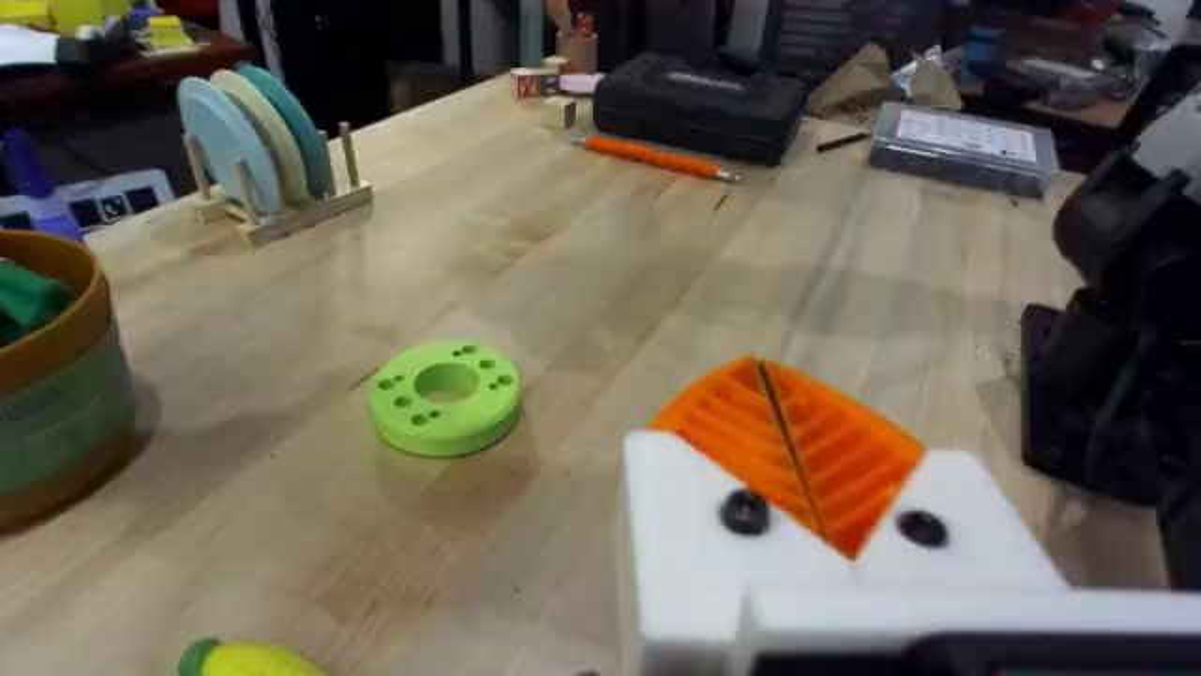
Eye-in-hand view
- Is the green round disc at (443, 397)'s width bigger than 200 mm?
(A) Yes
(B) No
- B
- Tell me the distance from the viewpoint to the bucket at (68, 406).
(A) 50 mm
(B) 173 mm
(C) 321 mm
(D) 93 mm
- C
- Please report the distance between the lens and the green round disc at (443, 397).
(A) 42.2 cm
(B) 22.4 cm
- A
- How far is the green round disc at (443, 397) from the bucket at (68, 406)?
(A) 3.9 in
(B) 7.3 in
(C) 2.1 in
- B
